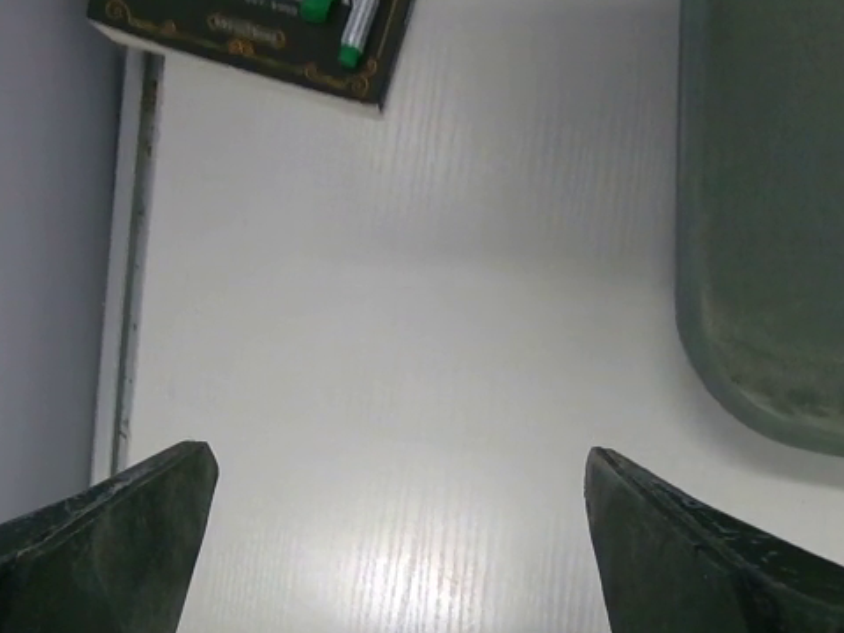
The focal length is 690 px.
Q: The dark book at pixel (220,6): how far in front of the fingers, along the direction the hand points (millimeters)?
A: Something like 262mm.
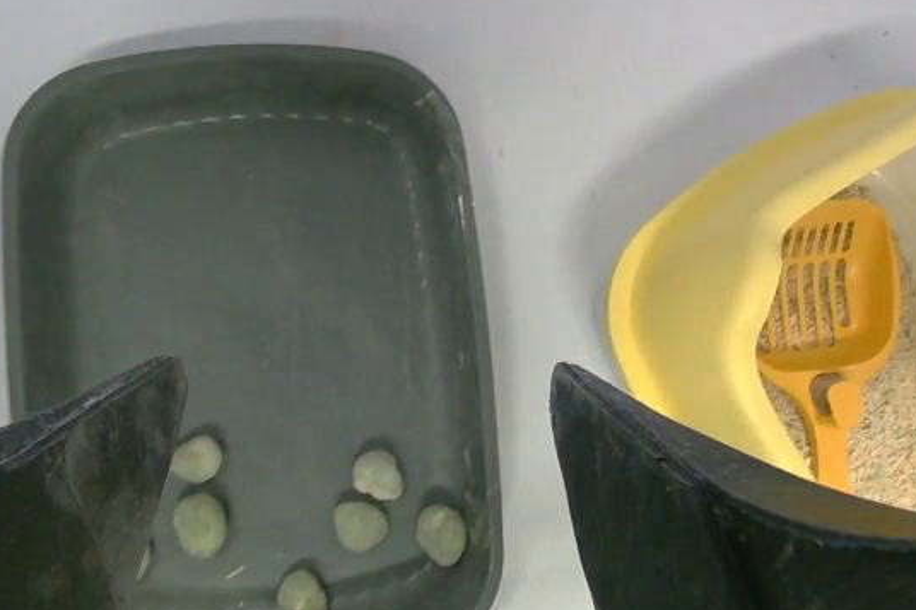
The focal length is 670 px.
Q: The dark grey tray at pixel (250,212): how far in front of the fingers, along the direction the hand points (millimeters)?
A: Something like 235mm.
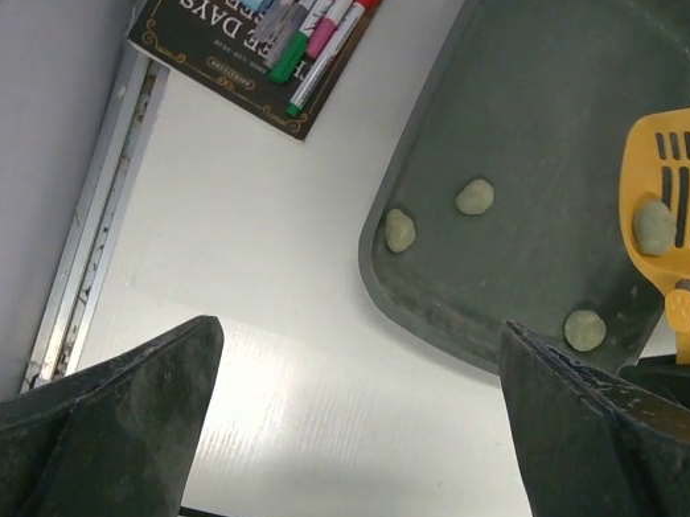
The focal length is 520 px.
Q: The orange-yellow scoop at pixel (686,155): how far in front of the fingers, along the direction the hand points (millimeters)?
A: Something like 186mm.
